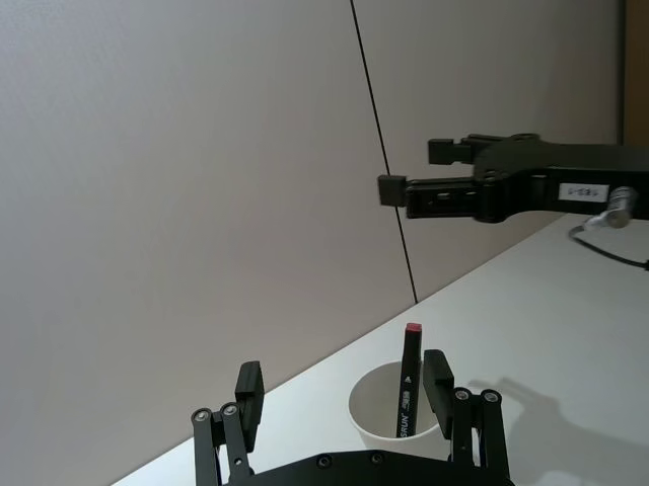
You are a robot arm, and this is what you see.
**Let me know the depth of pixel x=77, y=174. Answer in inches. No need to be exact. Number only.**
15

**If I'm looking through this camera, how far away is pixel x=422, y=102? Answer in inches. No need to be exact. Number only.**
22

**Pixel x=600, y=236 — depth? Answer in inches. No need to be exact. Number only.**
28

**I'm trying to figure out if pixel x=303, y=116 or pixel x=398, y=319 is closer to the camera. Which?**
pixel x=303, y=116

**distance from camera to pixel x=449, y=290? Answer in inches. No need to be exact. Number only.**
25

